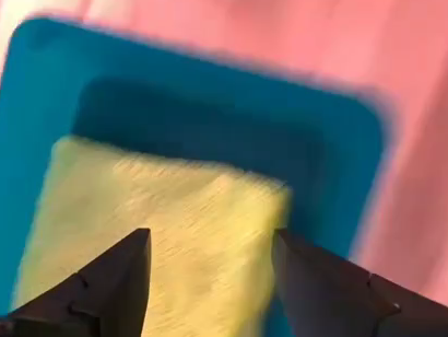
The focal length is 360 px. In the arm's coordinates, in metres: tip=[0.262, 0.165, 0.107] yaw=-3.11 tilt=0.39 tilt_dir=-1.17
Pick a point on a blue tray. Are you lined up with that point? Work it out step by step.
Blue tray: at (336, 149)
Spot straight below the gripper: (228, 218)
Offset right in the image ≈ 0.063 m
Offset up in the image ≈ 0.041 m
Image right, in the arm's axes = (cos(yaw), sin(yaw)) = (cos(-3.11), sin(-3.11)) = (-1.000, -0.032)
Image up, in the arm's axes = (-sin(yaw), cos(yaw)) = (0.032, -1.000)
Move = offset right × image right + offset up × image up = 0.063 × (-1.000, -0.032) + 0.041 × (0.032, -1.000) = (-0.062, -0.043) m
New position = tip + move = (0.262, 0.165) + (-0.062, -0.043) = (0.200, 0.122) m
Length of the move = √((-0.062)² + (-0.043)²) = 0.075 m
Lined up (within 0.02 m)? 0.075 ≥ 0.02, so no
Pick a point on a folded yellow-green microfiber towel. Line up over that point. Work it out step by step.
Folded yellow-green microfiber towel: at (162, 236)
Spot straight below the gripper: (228, 218)
Offset right in the image ≈ -0.041 m
Offset up in the image ≈ -0.012 m
Image right, in the arm's axes = (cos(yaw), sin(yaw)) = (cos(-3.11), sin(-3.11)) = (-1.000, -0.032)
Image up, in the arm's axes = (-sin(yaw), cos(yaw)) = (0.032, -1.000)
Move = offset right × image right + offset up × image up = -0.041 × (-1.000, -0.032) + (-0.012) × (0.032, -1.000) = (0.041, 0.013) m
New position = tip + move = (0.262, 0.165) + (0.041, 0.013) = (0.303, 0.178) m
Length of the move = √(0.041² + 0.013²) = 0.043 m
Lined up already (within 0.02 m)? 0.043 ≥ 0.02, so no
